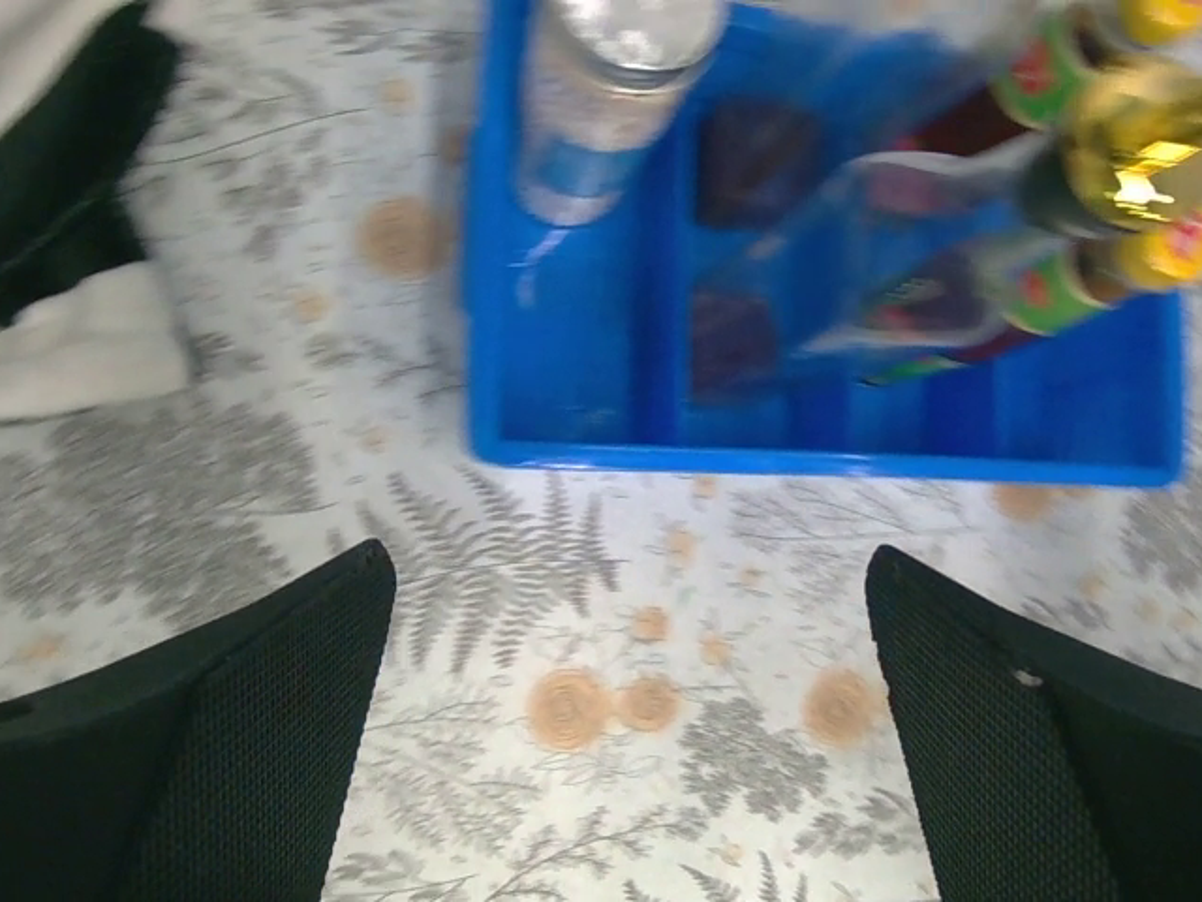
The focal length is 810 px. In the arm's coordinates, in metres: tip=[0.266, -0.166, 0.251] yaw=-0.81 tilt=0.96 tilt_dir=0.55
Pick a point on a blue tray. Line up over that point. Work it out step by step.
Blue tray: pixel (1058, 414)
Spot straight below the gripper: (493, 527)
Offset right in the image: about 0.317 m
Offset up in the image: about 0.063 m
Image right, in the arm's axes = (cos(yaw), sin(yaw)) = (cos(-0.81), sin(-0.81)) = (0.689, -0.724)
Image up, in the arm's axes = (-sin(yaw), cos(yaw)) = (0.724, 0.689)
Move = offset right * image right + offset up * image up = 0.317 * (0.689, -0.724) + 0.063 * (0.724, 0.689) = (0.264, -0.186) m
New position = tip + move = (0.266, -0.166) + (0.264, -0.186) = (0.530, -0.352) m
Distance to move = sqrt(0.264^2 + (-0.186)^2) = 0.323 m
Already lined up (within 0.02 m)? 0.323 >= 0.02, so no
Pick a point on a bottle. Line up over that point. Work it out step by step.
Bottle: pixel (986, 126)
Spot straight below the gripper: (493, 527)
Offset right in the image: about 0.183 m
Offset up in the image: about 0.164 m
Image right, in the arm's axes = (cos(yaw), sin(yaw)) = (cos(-0.81), sin(-0.81)) = (0.689, -0.724)
Image up, in the arm's axes = (-sin(yaw), cos(yaw)) = (0.724, 0.689)
Move = offset right * image right + offset up * image up = 0.183 * (0.689, -0.724) + 0.164 * (0.724, 0.689) = (0.245, -0.019) m
New position = tip + move = (0.266, -0.166) + (0.245, -0.019) = (0.511, -0.185) m
Distance to move = sqrt(0.245^2 + (-0.019)^2) = 0.246 m
Already lined up (within 0.02 m)? 0.246 >= 0.02, so no
